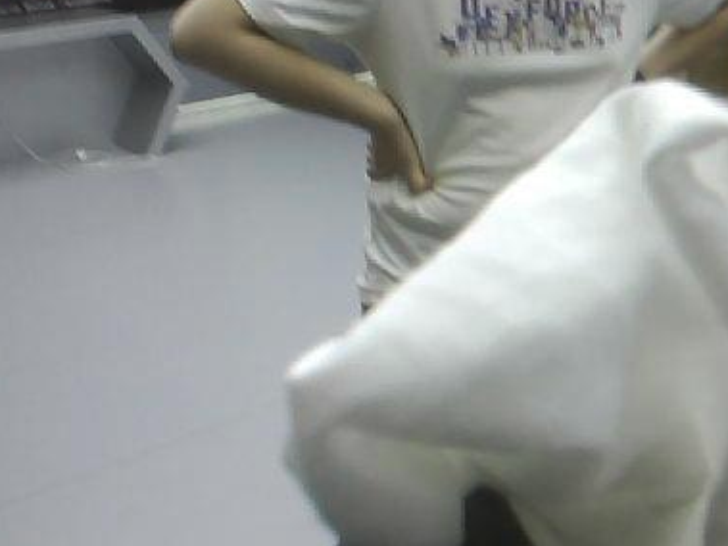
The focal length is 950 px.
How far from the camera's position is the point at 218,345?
3.215m

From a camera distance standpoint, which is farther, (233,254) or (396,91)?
(233,254)

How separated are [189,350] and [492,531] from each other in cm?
316.8

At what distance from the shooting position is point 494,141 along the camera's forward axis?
1231mm

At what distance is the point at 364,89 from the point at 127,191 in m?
3.736

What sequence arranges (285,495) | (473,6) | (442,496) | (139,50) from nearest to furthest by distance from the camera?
(442,496), (473,6), (285,495), (139,50)

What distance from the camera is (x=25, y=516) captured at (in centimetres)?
246.0

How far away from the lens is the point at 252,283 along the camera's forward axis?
3646mm

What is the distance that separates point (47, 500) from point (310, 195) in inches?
90.04

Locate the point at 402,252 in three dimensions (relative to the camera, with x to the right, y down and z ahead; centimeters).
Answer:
(5.3, -2.8, 130.7)

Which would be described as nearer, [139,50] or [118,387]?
[118,387]

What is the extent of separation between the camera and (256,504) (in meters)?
2.423

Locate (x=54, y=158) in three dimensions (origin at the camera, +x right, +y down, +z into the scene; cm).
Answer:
(-164.9, -61.1, 528.1)

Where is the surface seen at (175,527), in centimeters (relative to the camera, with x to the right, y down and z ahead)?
(-45.9, 62.6, 236.2)

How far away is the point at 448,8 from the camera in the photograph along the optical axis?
3.825ft

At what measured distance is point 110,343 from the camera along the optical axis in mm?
3292

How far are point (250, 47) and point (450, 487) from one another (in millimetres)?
1105

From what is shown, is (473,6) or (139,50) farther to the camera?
(139,50)

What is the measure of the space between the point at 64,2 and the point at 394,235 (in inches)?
163.73

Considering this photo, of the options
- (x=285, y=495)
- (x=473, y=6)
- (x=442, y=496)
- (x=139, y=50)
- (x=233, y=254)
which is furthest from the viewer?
(x=139, y=50)

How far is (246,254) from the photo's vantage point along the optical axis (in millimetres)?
3924

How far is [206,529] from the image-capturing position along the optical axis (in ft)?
7.691

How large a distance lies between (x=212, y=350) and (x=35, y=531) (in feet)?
3.040
